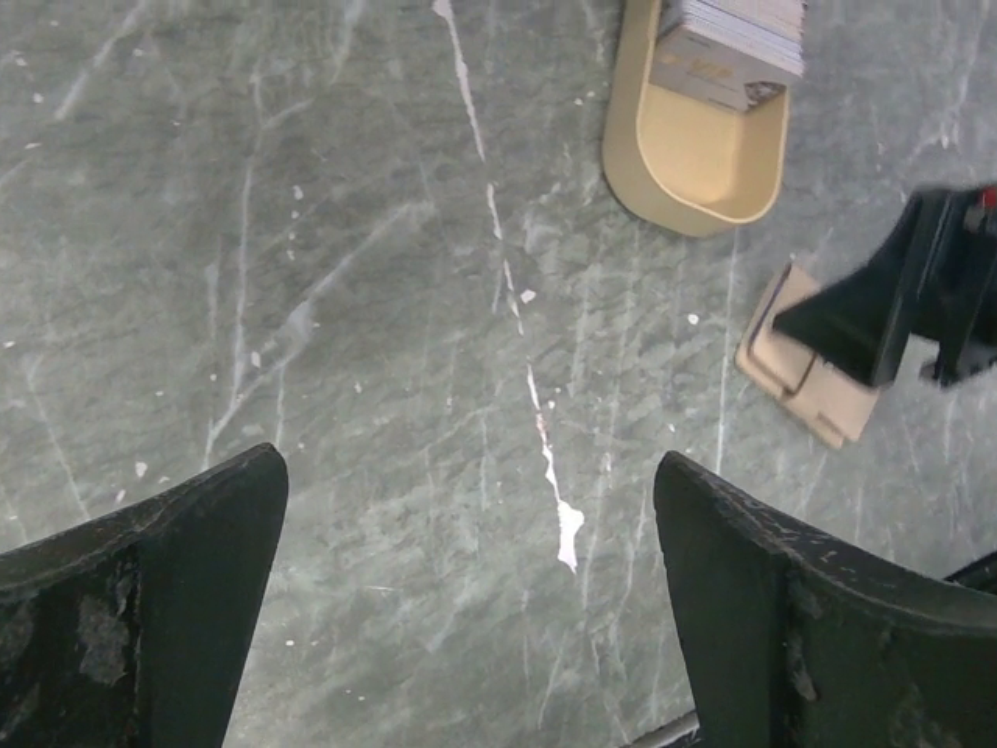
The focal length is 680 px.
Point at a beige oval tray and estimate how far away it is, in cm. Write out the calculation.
Position in the image: (692, 155)
Edge pixels: (608, 107), (786, 136)
Apparent span = √((786 − 608)² + (136 − 107)²) = 180 px
Real span ≈ 10.9 cm
Distance from the camera = focal length × real span ÷ apparent span = 680 × 10.9 ÷ 180 = 41.2 cm
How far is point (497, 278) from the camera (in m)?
0.361
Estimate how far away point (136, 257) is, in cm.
29.3
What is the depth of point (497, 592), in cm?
34.8
